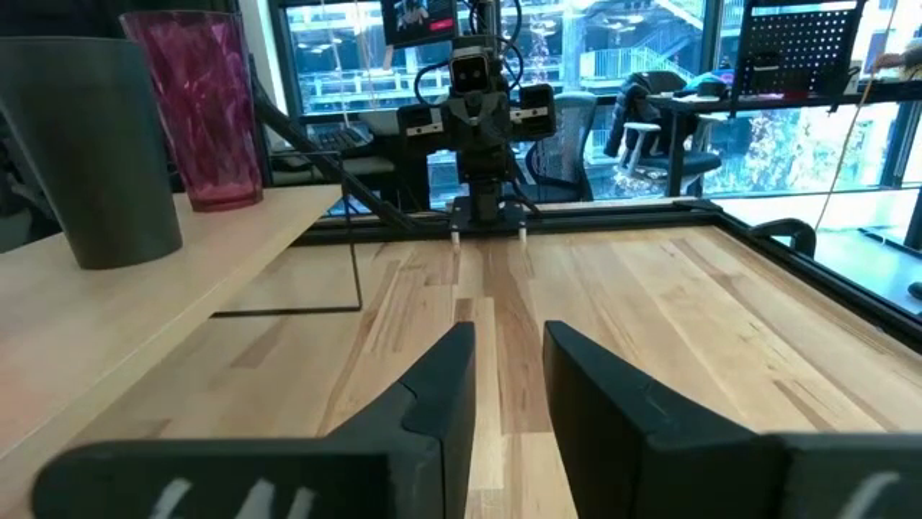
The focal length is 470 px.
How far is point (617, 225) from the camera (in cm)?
76.6
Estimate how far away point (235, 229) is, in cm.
35.7
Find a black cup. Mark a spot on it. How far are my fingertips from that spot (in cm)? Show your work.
Where the fingertips would meet: at (515, 341), depth: about 10.9 cm
Black cup: at (78, 108), depth: about 25.0 cm
Ahead = object depth - fingertip depth = 25.0 - 10.9 = 14.1 cm
Right of the fingertips: about -22.1 cm
Down from the fingertips: about -10.1 cm
Total distance = sqrt(ahead^2 + right^2 + down^2) = sqrt(14.1^2 + (-22.1)^2 + (-10.1)^2) = 28.1 cm
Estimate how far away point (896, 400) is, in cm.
35.3
